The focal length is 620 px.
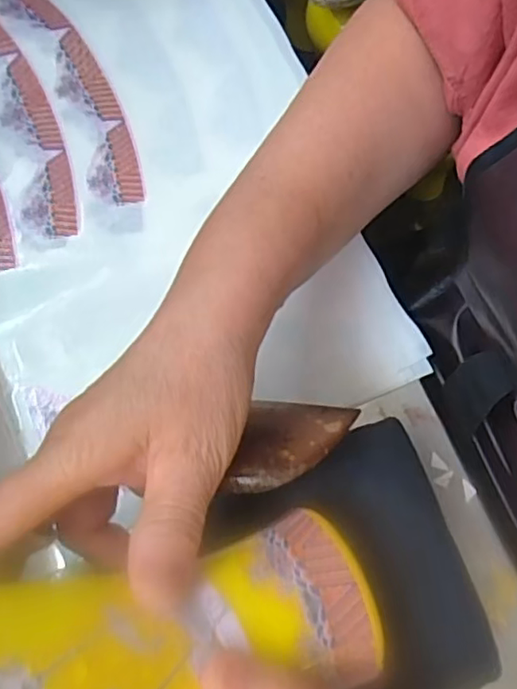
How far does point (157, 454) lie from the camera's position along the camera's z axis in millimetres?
225

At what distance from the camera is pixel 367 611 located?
224mm

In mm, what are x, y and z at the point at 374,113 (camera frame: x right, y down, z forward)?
(56, -111, 291)

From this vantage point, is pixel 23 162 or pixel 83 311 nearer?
pixel 83 311

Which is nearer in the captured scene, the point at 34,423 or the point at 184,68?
the point at 34,423

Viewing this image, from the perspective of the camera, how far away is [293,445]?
0.253 metres

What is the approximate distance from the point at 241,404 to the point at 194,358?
0.083 ft

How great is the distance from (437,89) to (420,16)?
0.035m

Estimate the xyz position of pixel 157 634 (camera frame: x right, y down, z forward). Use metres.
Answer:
(-0.031, 0.092, 0.202)

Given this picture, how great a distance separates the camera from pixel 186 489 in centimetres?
22.5

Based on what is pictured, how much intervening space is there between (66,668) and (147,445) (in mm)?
72

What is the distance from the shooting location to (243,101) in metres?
0.421

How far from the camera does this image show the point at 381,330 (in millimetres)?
362

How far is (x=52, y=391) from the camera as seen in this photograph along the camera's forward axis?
36.2cm

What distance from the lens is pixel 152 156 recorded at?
40.7cm

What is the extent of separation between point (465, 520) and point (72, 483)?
0.212 metres

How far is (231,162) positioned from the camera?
0.404 m

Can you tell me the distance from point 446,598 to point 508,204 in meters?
0.171

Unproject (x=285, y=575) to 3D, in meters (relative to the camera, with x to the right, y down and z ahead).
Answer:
(0.010, 0.083, 0.226)

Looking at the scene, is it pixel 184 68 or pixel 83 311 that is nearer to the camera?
pixel 83 311

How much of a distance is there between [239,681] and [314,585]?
4.2cm
